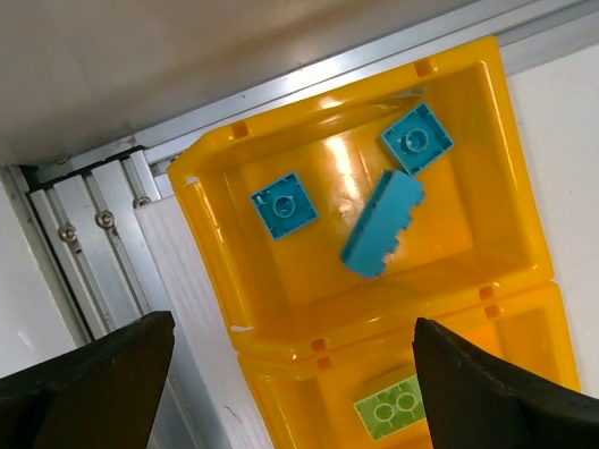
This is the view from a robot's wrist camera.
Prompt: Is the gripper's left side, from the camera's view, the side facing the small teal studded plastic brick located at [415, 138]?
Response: no

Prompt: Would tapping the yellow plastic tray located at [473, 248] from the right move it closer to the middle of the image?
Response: yes

